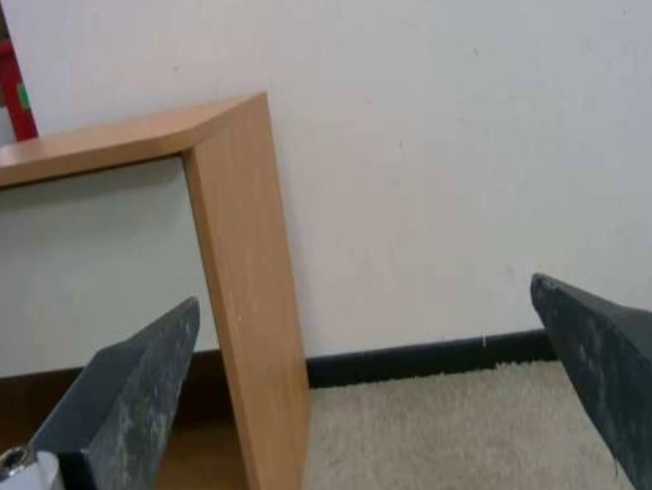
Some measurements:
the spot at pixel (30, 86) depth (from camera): 718 mm.
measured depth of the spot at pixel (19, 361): 441 mm.
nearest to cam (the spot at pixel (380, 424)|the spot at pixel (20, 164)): The spot at pixel (20, 164).
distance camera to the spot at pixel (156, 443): 98 mm.
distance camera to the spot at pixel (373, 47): 669 mm.
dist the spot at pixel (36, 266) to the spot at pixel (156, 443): 394 mm.
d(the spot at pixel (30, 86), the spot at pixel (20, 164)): 456 mm.
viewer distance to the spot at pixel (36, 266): 408 mm.
